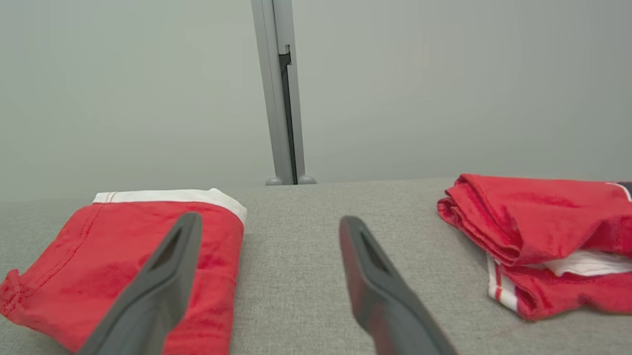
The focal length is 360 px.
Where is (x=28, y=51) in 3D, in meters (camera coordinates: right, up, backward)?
(-0.595, 0.266, -0.674)

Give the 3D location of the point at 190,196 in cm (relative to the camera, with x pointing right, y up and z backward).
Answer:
(-10.8, -1.5, -29.2)

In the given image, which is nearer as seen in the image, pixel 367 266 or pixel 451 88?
pixel 367 266

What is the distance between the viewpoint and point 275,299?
0.255 meters

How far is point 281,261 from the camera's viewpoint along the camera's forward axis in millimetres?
295

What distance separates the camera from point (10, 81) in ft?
2.303

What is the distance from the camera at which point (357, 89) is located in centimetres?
67.7

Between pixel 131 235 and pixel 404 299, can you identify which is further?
pixel 131 235

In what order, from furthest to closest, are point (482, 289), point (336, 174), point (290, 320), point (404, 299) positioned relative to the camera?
point (336, 174), point (482, 289), point (290, 320), point (404, 299)

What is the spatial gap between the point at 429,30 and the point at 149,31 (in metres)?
0.501

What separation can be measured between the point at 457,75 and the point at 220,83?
0.431 m

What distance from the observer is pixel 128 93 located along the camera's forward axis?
27.56 inches

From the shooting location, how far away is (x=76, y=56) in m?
0.674

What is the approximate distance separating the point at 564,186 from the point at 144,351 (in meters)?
0.369

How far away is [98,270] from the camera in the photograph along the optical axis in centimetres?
21.9

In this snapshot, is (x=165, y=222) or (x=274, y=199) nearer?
(x=165, y=222)

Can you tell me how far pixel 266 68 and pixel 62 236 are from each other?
497mm

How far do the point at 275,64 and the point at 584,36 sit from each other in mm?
510

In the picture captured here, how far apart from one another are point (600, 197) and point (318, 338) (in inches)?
10.20

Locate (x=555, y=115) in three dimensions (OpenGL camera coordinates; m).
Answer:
(0.421, 0.109, -0.674)

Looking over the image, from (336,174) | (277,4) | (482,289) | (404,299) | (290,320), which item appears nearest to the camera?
(404,299)

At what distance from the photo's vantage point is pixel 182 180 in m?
0.778

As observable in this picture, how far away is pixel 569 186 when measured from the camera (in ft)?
1.088
